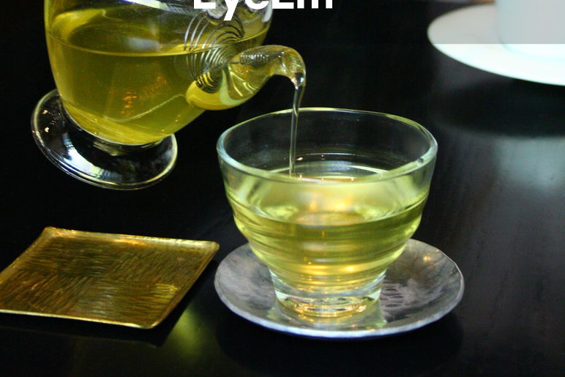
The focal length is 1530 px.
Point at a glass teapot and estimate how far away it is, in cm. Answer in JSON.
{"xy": [156, 14], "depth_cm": 64.6}
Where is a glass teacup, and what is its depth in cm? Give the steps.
Position in the image: (327, 201)
Endpoints: (310, 319), (340, 109)
Size in pixels = sqrt((340 - 310)**2 + (319 - 109)**2) = 212 px
True size ~ 8.1 cm
Depth = focal length * true size / size in pixels = 1530 * 8.1 / 212 = 58.5 cm
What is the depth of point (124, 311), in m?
0.594
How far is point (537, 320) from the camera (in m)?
0.588
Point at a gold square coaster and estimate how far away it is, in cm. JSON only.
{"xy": [97, 277], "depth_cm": 62.0}
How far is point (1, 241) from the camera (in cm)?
65.8
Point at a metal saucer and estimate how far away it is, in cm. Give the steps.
Position in the image: (392, 312)
Endpoints: (218, 296), (462, 293)
Size in pixels = sqrt((462 - 218)**2 + (296 - 293)**2) = 244 px
True size ~ 9.5 cm
Depth = focal length * true size / size in pixels = 1530 * 9.5 / 244 = 59.6 cm
